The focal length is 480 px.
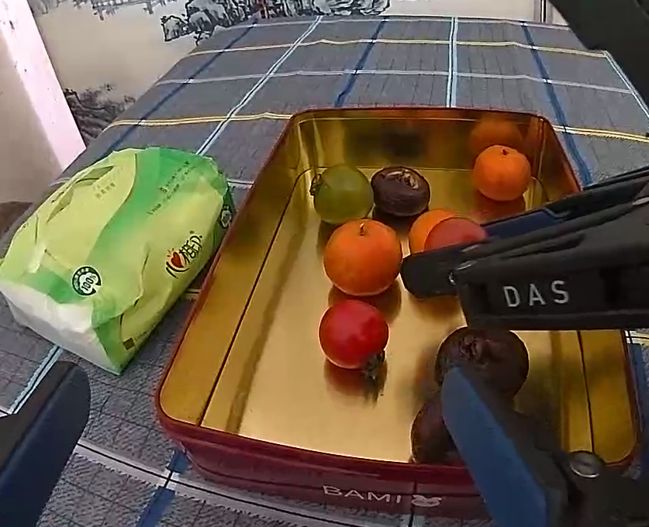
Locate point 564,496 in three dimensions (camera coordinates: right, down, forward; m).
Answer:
(0.041, 0.039, 0.066)

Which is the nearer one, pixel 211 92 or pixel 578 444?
pixel 578 444

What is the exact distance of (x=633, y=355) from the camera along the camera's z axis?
206mm

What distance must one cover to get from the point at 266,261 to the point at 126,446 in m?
0.134

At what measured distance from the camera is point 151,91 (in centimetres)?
52.4

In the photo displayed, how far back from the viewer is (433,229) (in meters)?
0.225

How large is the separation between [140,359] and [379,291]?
0.131 m

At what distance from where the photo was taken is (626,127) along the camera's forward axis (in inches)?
14.20

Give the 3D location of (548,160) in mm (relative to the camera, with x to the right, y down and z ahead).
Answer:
(146, -64, 280)

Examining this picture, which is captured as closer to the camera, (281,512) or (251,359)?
(281,512)

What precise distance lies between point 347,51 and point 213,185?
0.349 metres

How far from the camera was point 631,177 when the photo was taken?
0.154m

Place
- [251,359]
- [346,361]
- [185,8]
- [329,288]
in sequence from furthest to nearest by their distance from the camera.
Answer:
1. [185,8]
2. [329,288]
3. [251,359]
4. [346,361]

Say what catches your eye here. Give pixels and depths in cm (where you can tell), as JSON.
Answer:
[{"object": "tomato", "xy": [455, 233]}, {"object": "orange", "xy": [363, 256], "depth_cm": 23.6}, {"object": "green tissue pack", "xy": [113, 250], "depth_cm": 23.0}]

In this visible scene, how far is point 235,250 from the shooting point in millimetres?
233

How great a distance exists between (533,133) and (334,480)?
252 mm

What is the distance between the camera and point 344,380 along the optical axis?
0.723 ft

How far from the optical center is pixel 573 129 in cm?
36.4
